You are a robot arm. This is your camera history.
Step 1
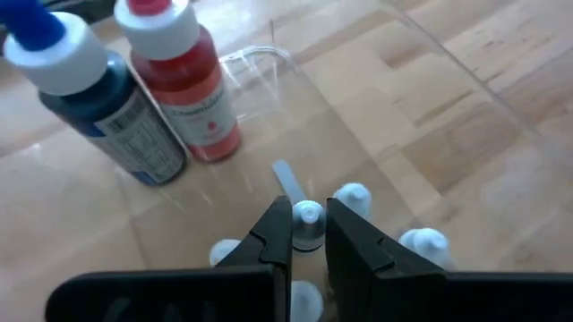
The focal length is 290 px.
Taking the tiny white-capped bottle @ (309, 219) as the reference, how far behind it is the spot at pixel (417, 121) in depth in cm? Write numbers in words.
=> nine centimetres
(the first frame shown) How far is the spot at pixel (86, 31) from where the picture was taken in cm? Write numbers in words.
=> ten centimetres
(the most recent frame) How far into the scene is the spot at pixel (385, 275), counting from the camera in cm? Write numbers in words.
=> six centimetres
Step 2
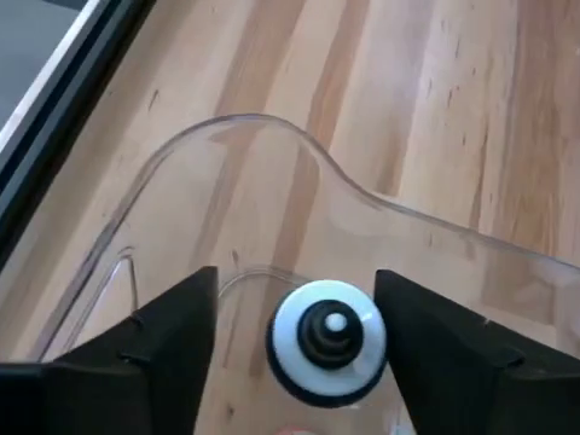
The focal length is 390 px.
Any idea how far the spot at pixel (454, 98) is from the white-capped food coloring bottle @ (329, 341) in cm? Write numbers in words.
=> twenty-one centimetres
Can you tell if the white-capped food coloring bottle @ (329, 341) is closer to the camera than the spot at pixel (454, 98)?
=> yes
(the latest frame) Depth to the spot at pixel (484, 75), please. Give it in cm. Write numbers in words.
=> twenty-six centimetres
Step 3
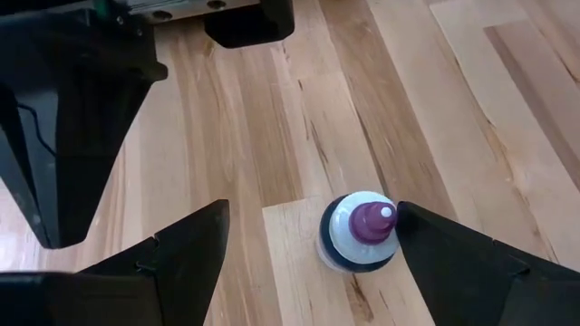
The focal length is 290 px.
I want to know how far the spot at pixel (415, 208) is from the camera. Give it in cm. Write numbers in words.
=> ten centimetres
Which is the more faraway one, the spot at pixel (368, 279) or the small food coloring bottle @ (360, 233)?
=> the spot at pixel (368, 279)
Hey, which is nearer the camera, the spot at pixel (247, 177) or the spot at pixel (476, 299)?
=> the spot at pixel (476, 299)
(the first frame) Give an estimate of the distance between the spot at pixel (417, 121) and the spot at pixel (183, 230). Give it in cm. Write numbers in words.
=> seventeen centimetres
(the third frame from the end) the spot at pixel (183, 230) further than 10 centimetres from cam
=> yes
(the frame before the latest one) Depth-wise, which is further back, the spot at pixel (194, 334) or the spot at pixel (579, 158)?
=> the spot at pixel (579, 158)
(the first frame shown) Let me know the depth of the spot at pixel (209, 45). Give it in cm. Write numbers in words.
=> twelve centimetres
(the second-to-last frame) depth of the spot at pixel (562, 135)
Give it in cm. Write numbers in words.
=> twenty-five centimetres
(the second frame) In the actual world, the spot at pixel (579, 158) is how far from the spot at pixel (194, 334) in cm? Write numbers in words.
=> twenty-six centimetres
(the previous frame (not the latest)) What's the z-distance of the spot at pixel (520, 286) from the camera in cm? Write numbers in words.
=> twenty-one centimetres
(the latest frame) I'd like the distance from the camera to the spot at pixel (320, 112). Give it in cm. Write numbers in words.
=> twenty-four centimetres
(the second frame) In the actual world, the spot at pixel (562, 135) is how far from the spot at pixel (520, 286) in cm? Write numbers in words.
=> eleven centimetres
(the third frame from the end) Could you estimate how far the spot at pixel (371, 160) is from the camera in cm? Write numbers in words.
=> eighteen centimetres
